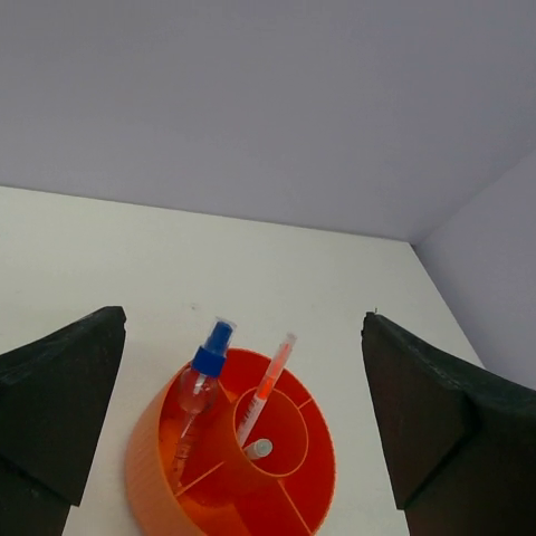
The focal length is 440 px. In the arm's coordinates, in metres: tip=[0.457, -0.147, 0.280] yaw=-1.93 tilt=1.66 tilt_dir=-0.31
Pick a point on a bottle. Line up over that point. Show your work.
Bottle: pixel (199, 388)
Where the gripper would land: (58, 518)
Offset right in the image ≈ 0.054 m
Offset up in the image ≈ 0.072 m
Image right, in the arm's axes = (cos(yaw), sin(yaw)) = (cos(-1.93), sin(-1.93)) = (-0.352, -0.936)
Image up, in the arm's axes = (-sin(yaw), cos(yaw)) = (0.936, -0.352)
Move = offset right × image right + offset up × image up = 0.054 × (-0.352, -0.936) + 0.072 × (0.936, -0.352) = (0.048, -0.076) m
New position = tip + move = (0.457, -0.147) + (0.048, -0.076) = (0.505, -0.223) m
Distance to move = √(0.048² + (-0.076)²) = 0.090 m
Lined up to begin with (within 0.02 m)? 0.090 ≥ 0.02, so no
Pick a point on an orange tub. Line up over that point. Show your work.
Orange tub: pixel (278, 494)
Where the gripper would land: (58, 518)
Offset right in the image ≈ 0.131 m
Offset up in the image ≈ 0.017 m
Image right, in the arm's axes = (cos(yaw), sin(yaw)) = (cos(-1.93), sin(-1.93)) = (-0.352, -0.936)
Image up, in the arm's axes = (-sin(yaw), cos(yaw)) = (0.936, -0.352)
Move = offset right × image right + offset up × image up = 0.131 × (-0.352, -0.936) + 0.017 × (0.936, -0.352) = (-0.030, -0.129) m
New position = tip + move = (0.457, -0.147) + (-0.030, -0.129) = (0.427, -0.276) m
Distance to move = √((-0.030)² + (-0.129)²) = 0.132 m
Lined up to begin with (within 0.02 m)? 0.132 ≥ 0.02, so no
